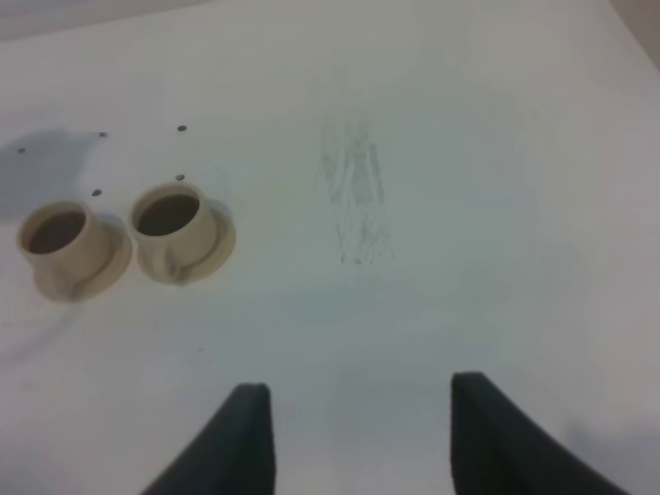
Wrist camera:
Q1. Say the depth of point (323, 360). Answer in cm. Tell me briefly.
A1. Roughly 40.1 cm from the viewpoint.

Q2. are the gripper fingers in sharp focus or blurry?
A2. a bit blurry

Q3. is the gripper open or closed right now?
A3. open

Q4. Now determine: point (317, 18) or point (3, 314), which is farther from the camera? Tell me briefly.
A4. Point (317, 18) is further.

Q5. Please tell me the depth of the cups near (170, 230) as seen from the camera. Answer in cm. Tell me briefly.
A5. That's 46.7 cm.

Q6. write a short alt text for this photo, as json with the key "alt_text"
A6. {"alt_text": "two beige cups on saucers on a pale tabletop, with dark gripper fingers at the bottom edge"}

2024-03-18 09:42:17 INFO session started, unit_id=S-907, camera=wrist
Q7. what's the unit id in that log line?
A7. the unit id is S-907.

